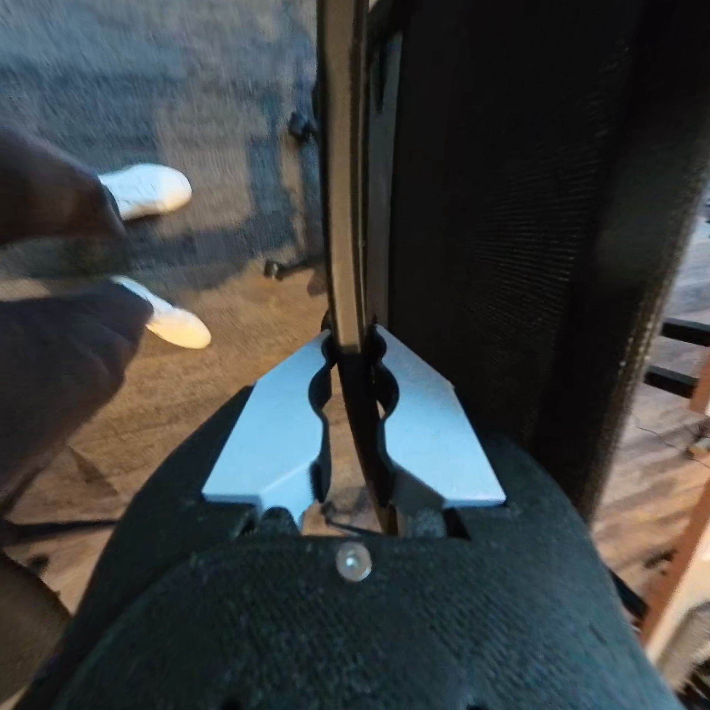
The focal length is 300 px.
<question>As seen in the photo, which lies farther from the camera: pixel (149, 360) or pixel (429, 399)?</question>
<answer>Pixel (149, 360)</answer>
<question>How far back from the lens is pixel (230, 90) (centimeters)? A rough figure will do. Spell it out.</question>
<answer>Seventy-seven centimetres</answer>
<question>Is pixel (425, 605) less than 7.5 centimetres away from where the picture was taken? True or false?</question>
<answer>True</answer>
